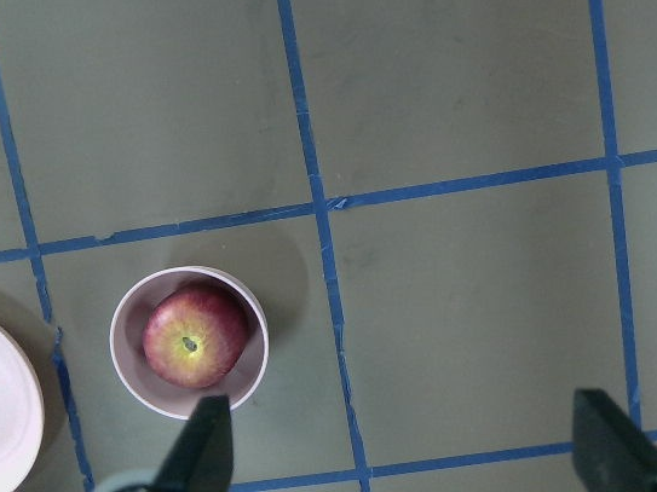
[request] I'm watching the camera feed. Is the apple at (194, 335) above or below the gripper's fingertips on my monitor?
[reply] The apple at (194, 335) appears above the gripper's fingertips in the picture.
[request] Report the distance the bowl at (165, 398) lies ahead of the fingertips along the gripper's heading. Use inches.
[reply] Around 10.3 in to go.
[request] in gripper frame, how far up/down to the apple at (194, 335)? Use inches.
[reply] The TCP, moving up or down in the tool frame to center on the apple at (194, 335), needs to go 2.5 in down.
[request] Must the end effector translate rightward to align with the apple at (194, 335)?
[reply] No.
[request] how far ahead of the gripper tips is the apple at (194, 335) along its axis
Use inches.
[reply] Approx. 9.4 in.
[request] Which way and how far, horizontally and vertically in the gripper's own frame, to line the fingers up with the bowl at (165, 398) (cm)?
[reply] The alignment correction needed for the bowl at (165, 398) in the gripper frame is 16.3 cm to the left and 12.1 cm down.
